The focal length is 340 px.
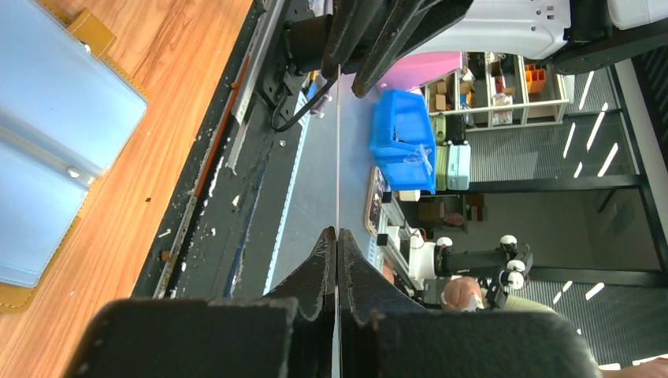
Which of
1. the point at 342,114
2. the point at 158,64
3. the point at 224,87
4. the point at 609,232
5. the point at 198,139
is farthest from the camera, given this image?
the point at 609,232

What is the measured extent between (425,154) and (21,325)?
26.31 inches

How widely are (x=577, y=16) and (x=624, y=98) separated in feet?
14.497

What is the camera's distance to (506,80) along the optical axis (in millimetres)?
4310

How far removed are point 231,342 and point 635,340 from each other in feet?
13.951

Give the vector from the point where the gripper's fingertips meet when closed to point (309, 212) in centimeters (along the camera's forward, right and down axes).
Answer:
(33.3, -4.2, 1.1)

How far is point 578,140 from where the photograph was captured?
3.947 metres

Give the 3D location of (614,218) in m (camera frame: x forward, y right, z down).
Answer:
(3.588, 2.919, 0.280)

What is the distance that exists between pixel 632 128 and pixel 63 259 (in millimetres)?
4785

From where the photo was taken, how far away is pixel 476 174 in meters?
4.271

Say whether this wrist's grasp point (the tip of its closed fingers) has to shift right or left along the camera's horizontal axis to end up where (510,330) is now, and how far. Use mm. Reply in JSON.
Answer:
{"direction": "right", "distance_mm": 17}

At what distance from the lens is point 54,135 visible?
0.183 m

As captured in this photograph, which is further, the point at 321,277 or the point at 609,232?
the point at 609,232

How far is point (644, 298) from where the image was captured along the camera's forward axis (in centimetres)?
316.3

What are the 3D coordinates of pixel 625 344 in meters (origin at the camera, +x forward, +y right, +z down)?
(3.073, 2.599, 1.390)

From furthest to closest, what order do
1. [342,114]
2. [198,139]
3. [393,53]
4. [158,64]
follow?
[342,114], [198,139], [158,64], [393,53]

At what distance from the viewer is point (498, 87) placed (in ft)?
14.224

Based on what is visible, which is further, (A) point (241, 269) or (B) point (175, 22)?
(A) point (241, 269)

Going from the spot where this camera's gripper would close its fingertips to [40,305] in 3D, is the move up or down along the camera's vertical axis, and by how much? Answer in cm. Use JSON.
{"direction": "down", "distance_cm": 4.6}

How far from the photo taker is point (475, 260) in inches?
39.77

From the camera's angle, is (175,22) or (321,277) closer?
(321,277)

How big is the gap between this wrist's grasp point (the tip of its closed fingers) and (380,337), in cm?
11.7

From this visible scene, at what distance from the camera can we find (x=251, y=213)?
36.2cm

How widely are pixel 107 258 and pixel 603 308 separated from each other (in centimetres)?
423.9

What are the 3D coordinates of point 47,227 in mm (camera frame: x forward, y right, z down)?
(184, -160, 19)

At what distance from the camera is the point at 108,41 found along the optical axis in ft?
0.691

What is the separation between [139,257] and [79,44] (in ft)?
0.462
